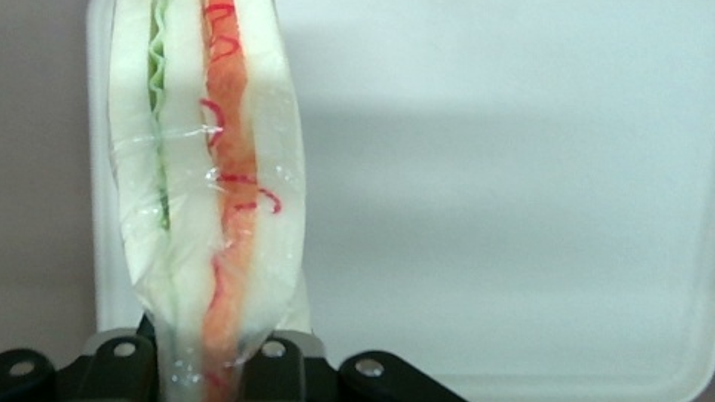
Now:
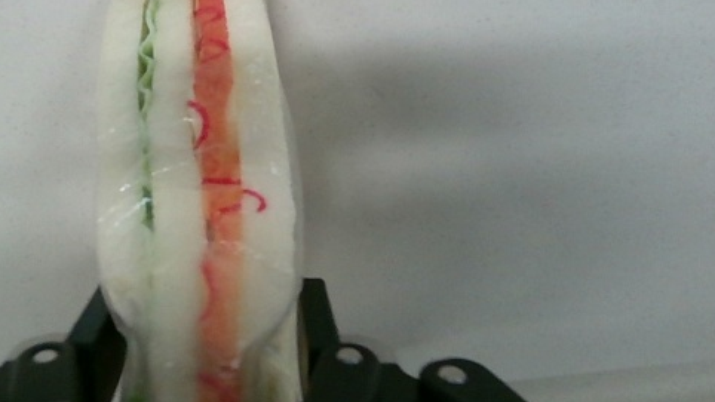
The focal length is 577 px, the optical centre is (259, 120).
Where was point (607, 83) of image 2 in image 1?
[620, 205]
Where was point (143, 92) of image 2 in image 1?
moved
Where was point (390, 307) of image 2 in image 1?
[477, 320]
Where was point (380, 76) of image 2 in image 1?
[496, 183]
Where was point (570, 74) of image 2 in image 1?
[601, 197]
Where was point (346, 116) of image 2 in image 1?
[473, 203]
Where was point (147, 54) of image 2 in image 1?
moved
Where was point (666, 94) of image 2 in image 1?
[652, 215]
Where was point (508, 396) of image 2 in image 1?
on the gripper
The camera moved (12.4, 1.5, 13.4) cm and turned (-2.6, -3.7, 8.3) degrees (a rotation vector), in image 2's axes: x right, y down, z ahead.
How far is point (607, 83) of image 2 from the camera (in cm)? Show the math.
Match in image 1: (620, 205)
Lens distortion: small
Corrected for the turn = (620, 205) rotated by (2.6, 3.7, -8.3) degrees = (680, 124)
Shift in x = 680 - 607 = 73 px
Pixels from centre = 680 - 259 = 421 px
Depth = (focal length * move right - pixels from centre * move ahead) / shift = (577 * 12.4 - 421 * 13.4) / 73 = (7154.8 - 5641.4) / 73 = 1513.4 / 73 = 20.7 cm
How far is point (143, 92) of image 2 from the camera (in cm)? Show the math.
Match in image 1: it moved, so can't triangulate
Estimated depth ~ 13.9 cm
